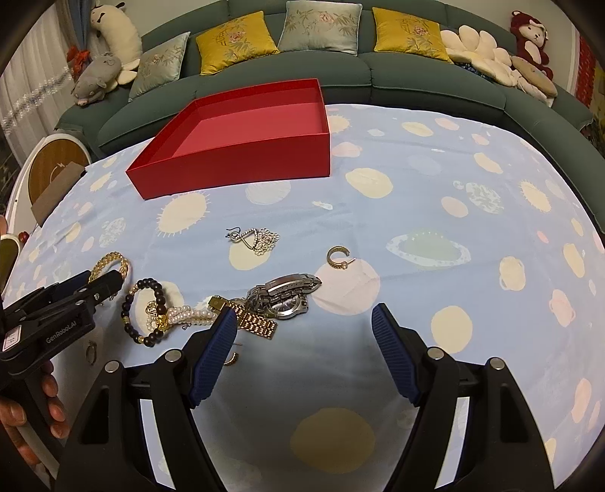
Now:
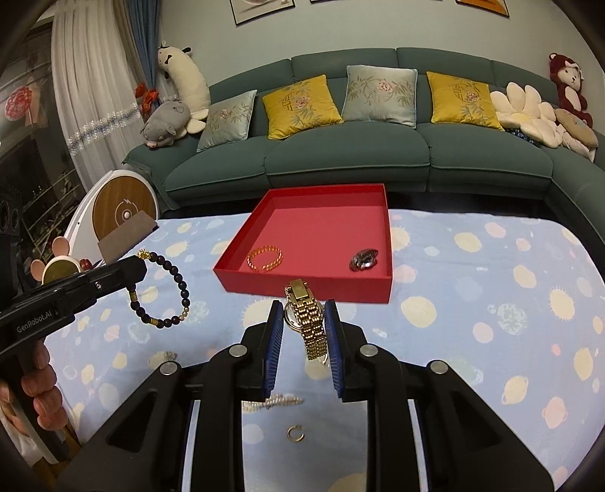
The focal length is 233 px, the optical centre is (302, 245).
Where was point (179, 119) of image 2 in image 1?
[110, 71]
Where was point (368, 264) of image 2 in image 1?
hidden
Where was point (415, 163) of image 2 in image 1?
[355, 83]
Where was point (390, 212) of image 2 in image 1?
[327, 106]
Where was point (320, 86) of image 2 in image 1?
[257, 21]
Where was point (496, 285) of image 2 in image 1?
[457, 166]
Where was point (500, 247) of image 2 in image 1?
[455, 137]
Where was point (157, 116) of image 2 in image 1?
[88, 73]
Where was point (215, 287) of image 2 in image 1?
[133, 199]
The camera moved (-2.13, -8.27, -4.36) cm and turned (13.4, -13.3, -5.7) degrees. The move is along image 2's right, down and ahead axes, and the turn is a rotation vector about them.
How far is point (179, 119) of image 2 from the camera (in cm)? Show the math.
Match in image 1: (110, 71)
Lens distortion: too large to triangulate
Depth ≈ 120.1 cm
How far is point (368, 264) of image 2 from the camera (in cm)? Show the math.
Match in image 1: hidden, so can't triangulate
Depth ≈ 32.0 cm
